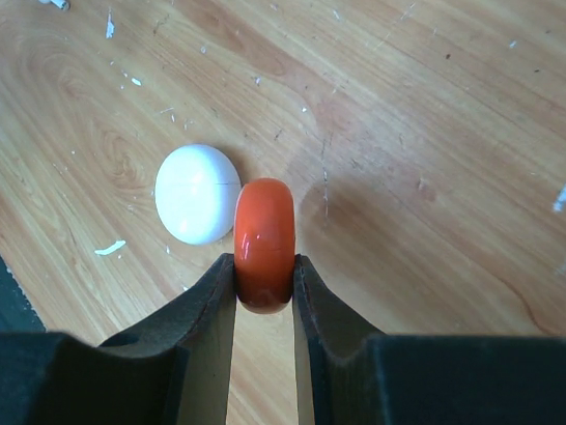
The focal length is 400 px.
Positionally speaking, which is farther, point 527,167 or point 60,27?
point 60,27

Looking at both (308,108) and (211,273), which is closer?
(211,273)

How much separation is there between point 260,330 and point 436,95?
133mm

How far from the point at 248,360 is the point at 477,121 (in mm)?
153

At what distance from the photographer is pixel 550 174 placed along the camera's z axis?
0.432 ft

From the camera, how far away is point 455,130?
14.6 centimetres

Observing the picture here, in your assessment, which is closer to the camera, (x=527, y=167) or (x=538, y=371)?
(x=538, y=371)

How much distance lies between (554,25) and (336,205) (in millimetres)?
97

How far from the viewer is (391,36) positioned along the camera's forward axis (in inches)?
6.13

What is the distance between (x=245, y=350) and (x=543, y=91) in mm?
171

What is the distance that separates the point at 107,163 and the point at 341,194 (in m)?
0.163

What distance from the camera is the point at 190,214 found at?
0.192 meters

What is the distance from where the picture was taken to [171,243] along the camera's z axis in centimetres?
23.0

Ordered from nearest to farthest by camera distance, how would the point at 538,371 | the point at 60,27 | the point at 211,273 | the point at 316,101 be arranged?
the point at 538,371
the point at 211,273
the point at 316,101
the point at 60,27

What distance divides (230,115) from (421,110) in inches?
3.65

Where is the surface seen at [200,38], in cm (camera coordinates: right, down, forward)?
(-4.2, -8.9, 20.7)

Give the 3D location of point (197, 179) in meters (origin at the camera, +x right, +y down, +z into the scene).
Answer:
(-0.040, -0.015, 0.188)

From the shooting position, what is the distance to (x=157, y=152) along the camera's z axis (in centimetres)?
23.1

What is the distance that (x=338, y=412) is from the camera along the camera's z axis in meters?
0.061

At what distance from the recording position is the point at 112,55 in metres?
0.246

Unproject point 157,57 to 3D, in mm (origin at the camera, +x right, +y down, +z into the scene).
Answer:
(-70, -87, 225)

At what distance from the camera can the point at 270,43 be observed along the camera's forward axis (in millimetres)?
185

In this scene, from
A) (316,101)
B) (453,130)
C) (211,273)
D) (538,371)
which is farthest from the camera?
(316,101)
